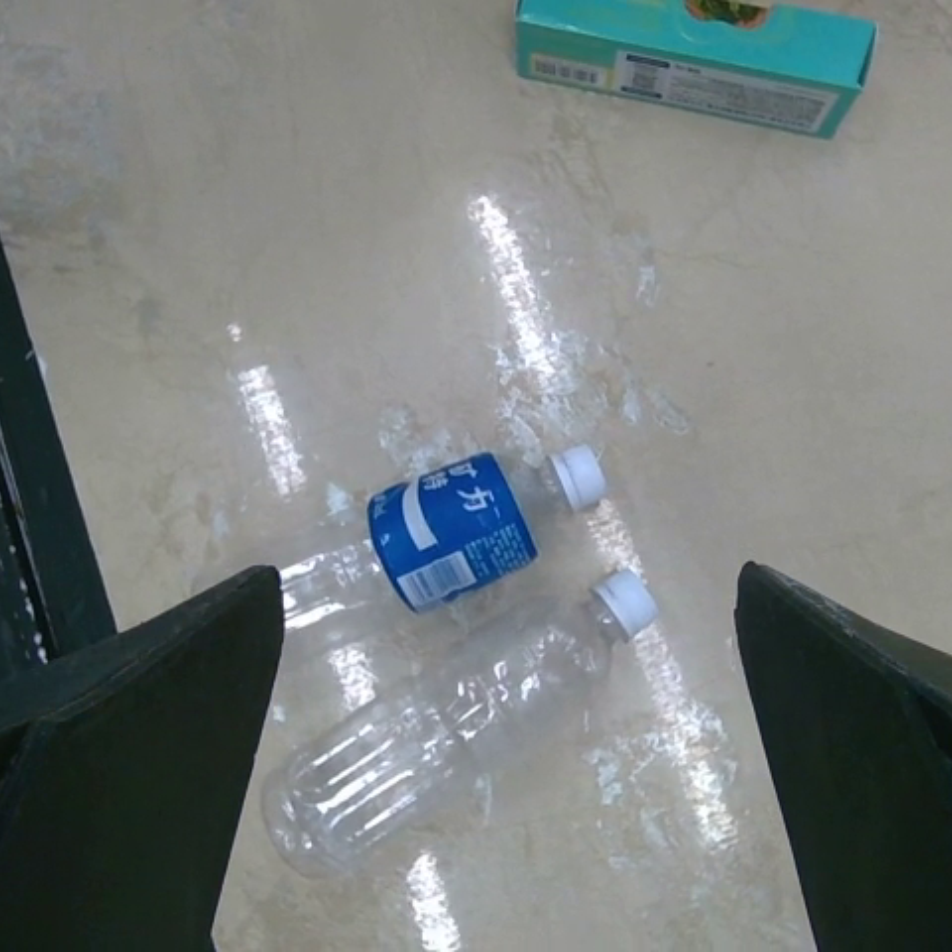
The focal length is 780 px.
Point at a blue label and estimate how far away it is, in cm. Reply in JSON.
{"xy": [449, 530], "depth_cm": 36.7}
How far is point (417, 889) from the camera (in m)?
0.409
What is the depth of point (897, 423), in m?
0.428
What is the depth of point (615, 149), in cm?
45.2
